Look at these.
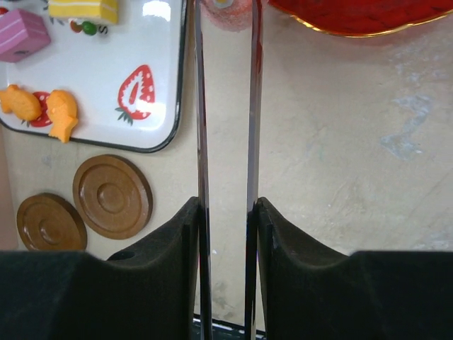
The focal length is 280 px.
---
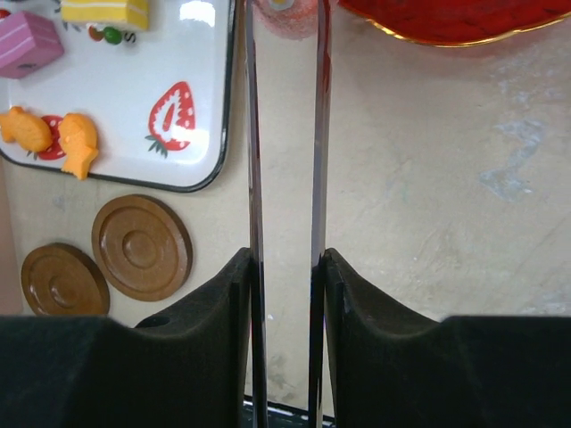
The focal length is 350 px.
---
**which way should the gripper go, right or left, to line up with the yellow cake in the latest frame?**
left

